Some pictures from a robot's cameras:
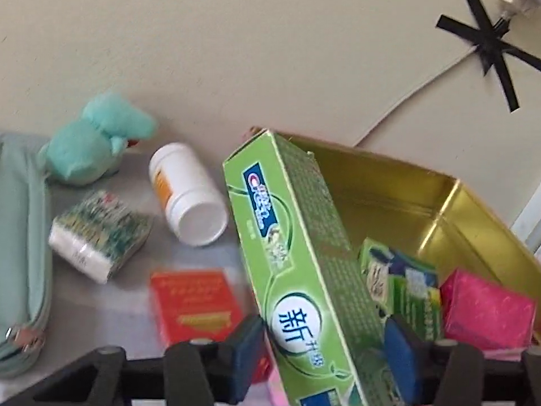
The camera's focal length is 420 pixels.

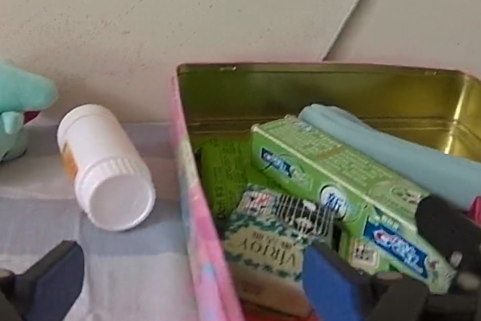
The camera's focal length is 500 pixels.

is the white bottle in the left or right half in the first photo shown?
left
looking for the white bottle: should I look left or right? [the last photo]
left
